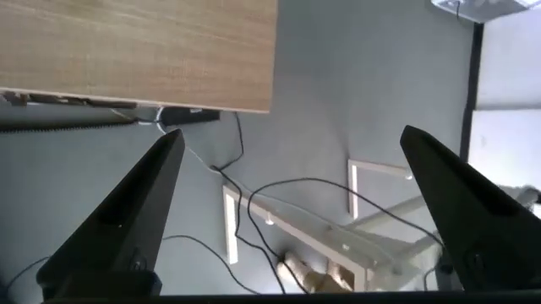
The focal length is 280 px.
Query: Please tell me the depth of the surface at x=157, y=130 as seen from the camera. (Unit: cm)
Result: 93.9 centimetres
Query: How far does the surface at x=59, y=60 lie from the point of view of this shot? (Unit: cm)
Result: 23.5 centimetres
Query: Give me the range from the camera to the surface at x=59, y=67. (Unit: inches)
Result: 9.3 inches
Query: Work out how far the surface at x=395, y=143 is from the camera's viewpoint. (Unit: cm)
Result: 167.3 centimetres
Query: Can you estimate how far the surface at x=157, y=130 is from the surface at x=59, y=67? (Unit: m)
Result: 0.731 metres
